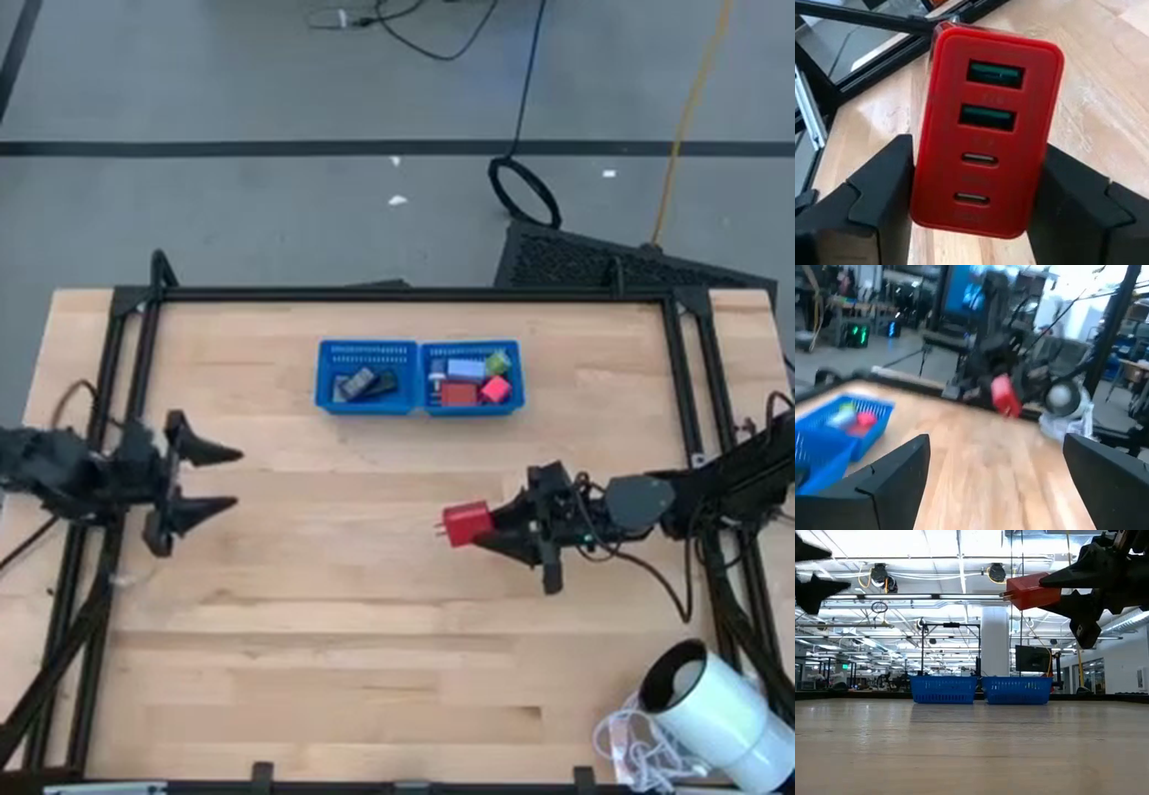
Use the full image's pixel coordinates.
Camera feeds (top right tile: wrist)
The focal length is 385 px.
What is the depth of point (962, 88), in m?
0.08
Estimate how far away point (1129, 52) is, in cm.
34.0
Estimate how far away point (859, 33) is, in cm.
363.2
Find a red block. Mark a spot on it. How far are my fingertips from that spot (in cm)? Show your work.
Where the fingertips would meet: pixel (963, 149), depth ≈ 10.9 cm
Red block: pixel (986, 135), depth ≈ 8.1 cm
Ahead = object depth - fingertip depth = 8.1 - 10.9 = -2.8 cm
Right of the fingertips ≈ 0.2 cm
Down from the fingertips ≈ -0.8 cm
Distance = √(ahead² + right² + down²) = √((-2.8)² + 0.2² + (-0.8)²) = 2.9 cm
